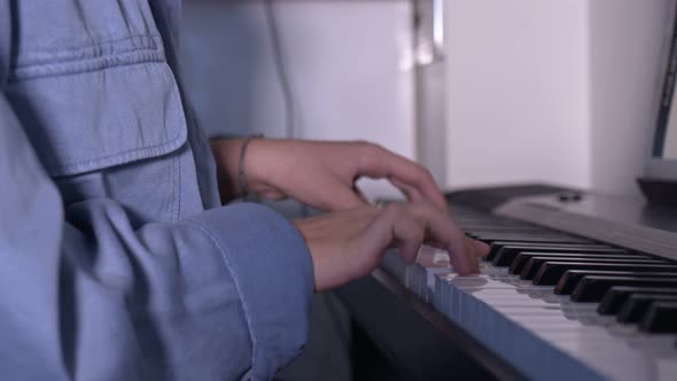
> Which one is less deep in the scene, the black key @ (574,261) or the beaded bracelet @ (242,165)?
the black key
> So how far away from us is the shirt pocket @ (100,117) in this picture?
71.4 centimetres
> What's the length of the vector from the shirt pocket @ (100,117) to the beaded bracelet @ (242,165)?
26.0 centimetres
